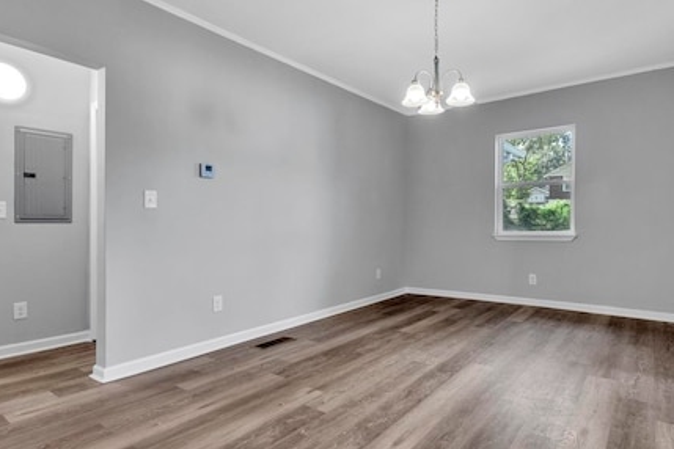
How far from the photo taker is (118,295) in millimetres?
2847

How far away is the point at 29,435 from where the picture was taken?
2.10 meters

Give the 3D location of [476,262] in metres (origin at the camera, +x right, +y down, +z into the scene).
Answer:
(1.86, 0.51, 5.27)

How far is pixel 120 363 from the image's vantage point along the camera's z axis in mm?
2853

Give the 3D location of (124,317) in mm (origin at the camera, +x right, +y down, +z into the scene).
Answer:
(-1442, 639, 2879)

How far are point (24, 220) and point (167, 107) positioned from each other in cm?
154

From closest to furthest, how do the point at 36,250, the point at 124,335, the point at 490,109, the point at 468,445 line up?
the point at 468,445 → the point at 124,335 → the point at 36,250 → the point at 490,109

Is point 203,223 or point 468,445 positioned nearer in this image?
point 468,445

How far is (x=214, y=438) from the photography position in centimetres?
204

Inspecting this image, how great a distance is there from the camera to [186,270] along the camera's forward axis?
324 centimetres

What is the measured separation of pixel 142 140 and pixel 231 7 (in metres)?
1.20

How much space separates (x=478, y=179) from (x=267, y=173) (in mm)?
2863

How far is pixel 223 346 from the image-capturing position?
3492 mm

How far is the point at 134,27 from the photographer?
2931mm

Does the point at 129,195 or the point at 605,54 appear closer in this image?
the point at 129,195

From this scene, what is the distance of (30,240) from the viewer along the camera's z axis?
136 inches

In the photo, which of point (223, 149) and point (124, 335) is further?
point (223, 149)

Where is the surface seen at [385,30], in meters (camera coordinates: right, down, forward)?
(0.42, -1.64, 3.41)

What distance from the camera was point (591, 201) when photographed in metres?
4.46

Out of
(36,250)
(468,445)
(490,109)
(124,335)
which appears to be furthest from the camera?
(490,109)

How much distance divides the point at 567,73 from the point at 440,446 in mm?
4088

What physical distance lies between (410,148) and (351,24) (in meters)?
2.81

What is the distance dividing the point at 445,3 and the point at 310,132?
6.27 ft
